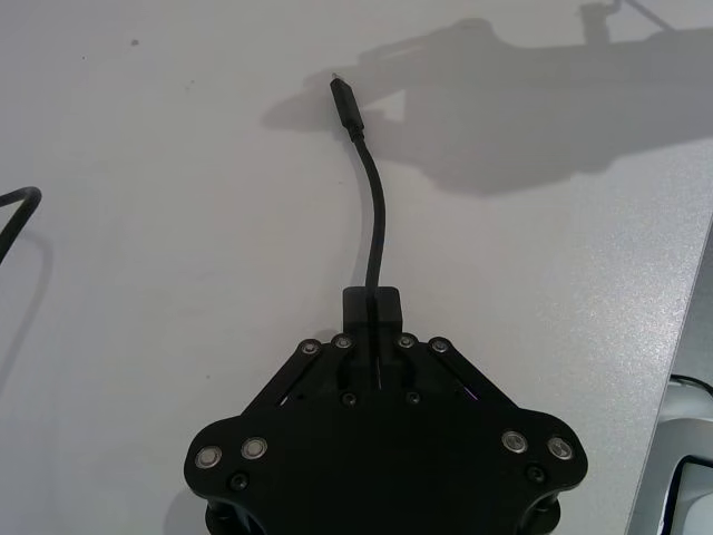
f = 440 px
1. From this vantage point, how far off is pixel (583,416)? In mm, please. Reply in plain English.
Along the camera's viewing axis, pixel (583,416) is 172 mm out.
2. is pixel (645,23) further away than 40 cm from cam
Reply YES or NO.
NO.
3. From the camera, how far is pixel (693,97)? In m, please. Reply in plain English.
In this image, the depth of pixel (693,97) is roughly 0.221 m.
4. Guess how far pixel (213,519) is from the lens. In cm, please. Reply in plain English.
The distance from the camera to pixel (213,519) is 10.2 cm.
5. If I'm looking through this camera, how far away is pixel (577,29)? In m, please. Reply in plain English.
From the lens, pixel (577,29) is about 0.242 m away.
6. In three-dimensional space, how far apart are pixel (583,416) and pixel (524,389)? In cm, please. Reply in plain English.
The real-world distance between pixel (583,416) and pixel (524,389) is approximately 2.4 cm.
